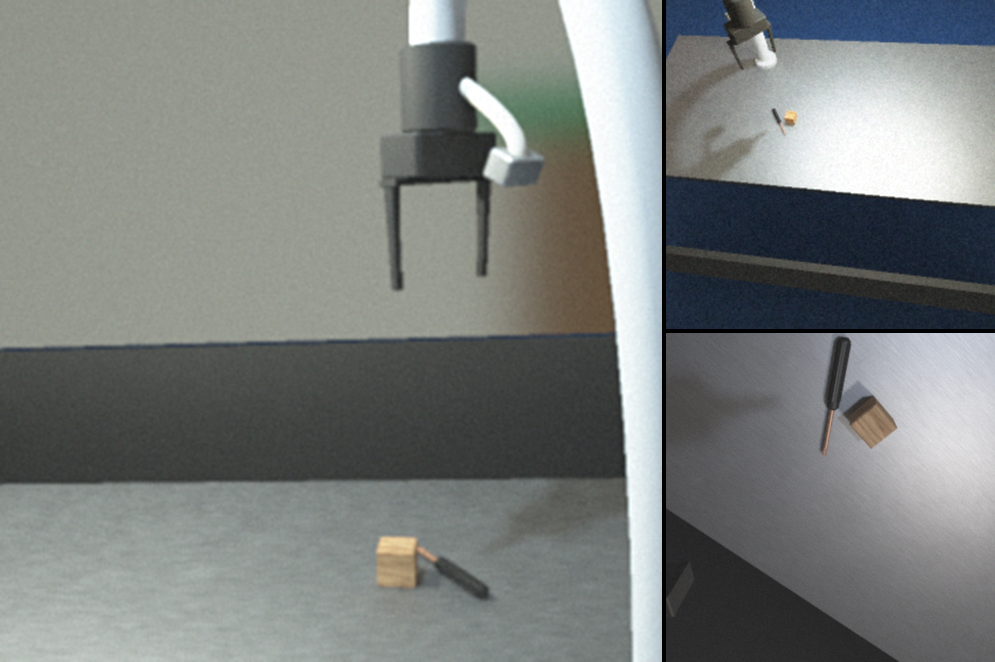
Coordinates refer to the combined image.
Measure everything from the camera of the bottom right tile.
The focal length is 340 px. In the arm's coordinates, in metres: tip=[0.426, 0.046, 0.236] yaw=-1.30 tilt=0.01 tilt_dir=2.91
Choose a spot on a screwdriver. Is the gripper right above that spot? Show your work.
Screwdriver: pixel (837, 382)
Going straight down, the gripper lands at: (844, 385)
Gap right in the picture ≈ -0.008 m
Gap up in the picture ≈ 0.006 m
Picture right, in the arm's axes = (cos(yaw), sin(yaw)) = (cos(-1.30), sin(-1.30)) = (0.267, -0.964)
Picture up, in the arm's axes = (-sin(yaw), cos(yaw)) = (0.964, 0.267)
Move = gap right × picture right + gap up × picture up = -0.008 × (0.267, -0.964) + 0.006 × (0.964, 0.267) = (0.004, 0.009) m
New position = tip + move = (0.426, 0.046) + (0.004, 0.009) = (0.430, 0.055) m
Distance to move = √(0.004² + 0.009²) = 0.010 m
Lined up (within 0.02 m)? 0.010 < 0.02, so yes
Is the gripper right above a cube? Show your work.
Cube: pixel (872, 422)
Going straight down, the gripper lands at: (844, 385)
Gap right in the picture ≈ 0.029 m
Gap up in the picture ≈ -0.031 m
Picture right, in the arm's axes = (cos(yaw), sin(yaw)) = (cos(-1.30), sin(-1.30)) = (0.267, -0.964)
Picture up, in the arm's axes = (-sin(yaw), cos(yaw)) = (0.964, 0.267)
Move = gap right × picture right + gap up × picture up = 0.029 × (0.267, -0.964) + (-0.031) × (0.964, 0.267) = (-0.022, -0.036) m
New position = tip + move = (0.426, 0.046) + (-0.022, -0.036) = (0.404, 0.010) m
Distance to move = √((-0.022)² + (-0.036)²) = 0.042 m
Lined up (within 0.02 m)? 0.042 ≥ 0.02, so no
